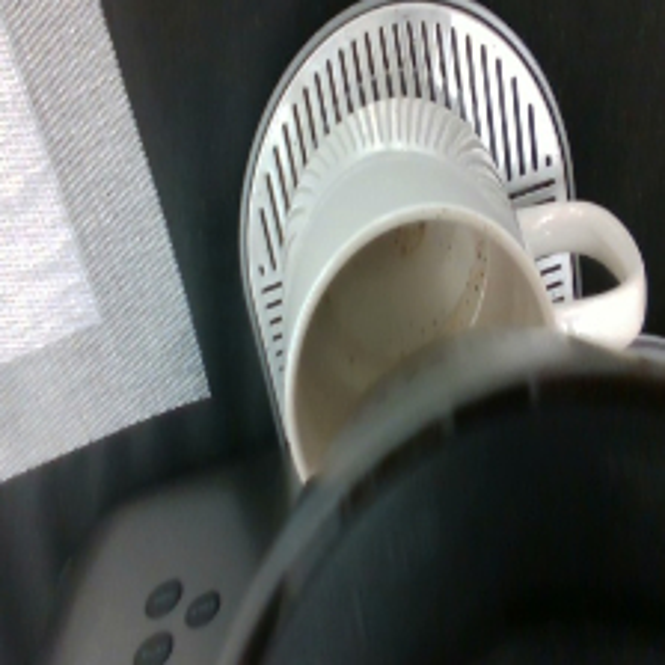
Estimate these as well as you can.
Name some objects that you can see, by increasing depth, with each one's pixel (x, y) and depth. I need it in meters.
- white mug: [402, 230], 0.326 m
- white cloth: [96, 331], 0.361 m

